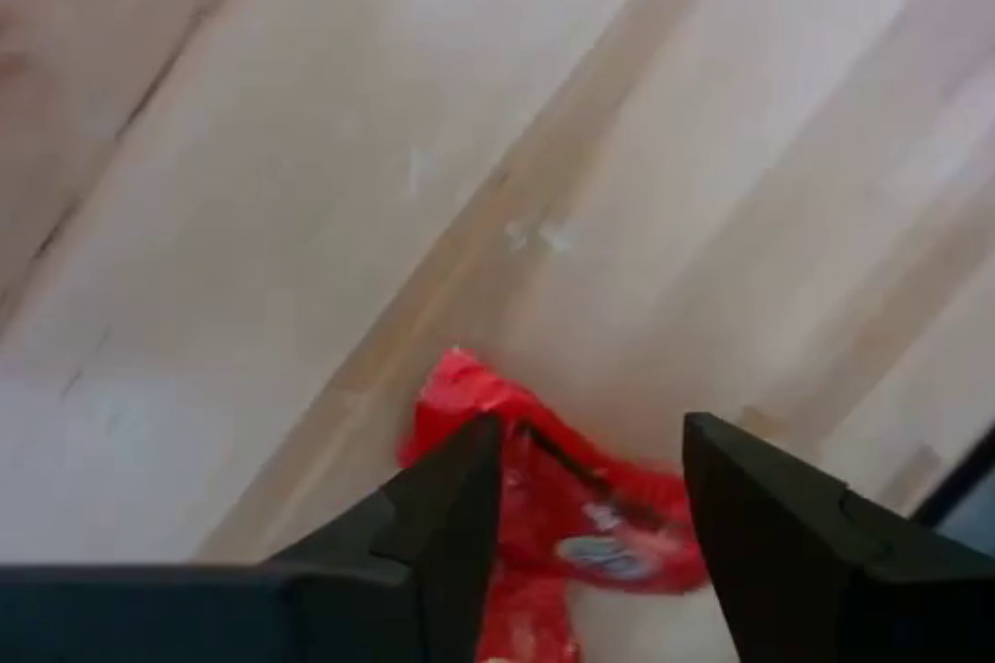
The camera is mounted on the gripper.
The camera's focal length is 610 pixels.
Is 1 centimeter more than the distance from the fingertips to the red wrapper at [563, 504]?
nope
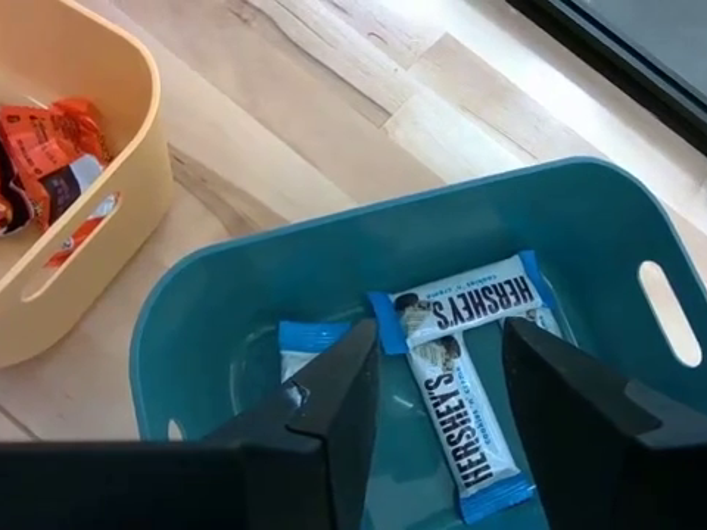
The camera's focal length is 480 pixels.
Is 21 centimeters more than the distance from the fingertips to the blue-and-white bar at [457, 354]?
yep
